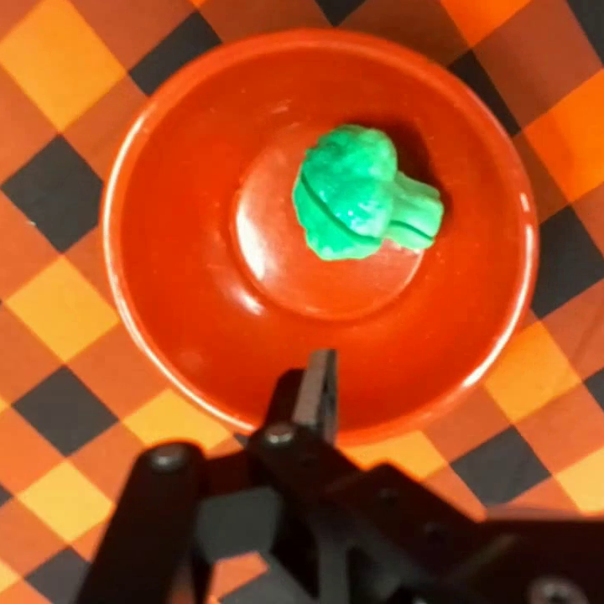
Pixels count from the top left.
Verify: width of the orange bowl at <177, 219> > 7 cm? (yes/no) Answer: yes
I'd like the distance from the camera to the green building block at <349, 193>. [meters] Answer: 0.224 m
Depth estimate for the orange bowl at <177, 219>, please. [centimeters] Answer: 26.9 cm
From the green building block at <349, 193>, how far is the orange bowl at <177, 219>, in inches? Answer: 3.5 in
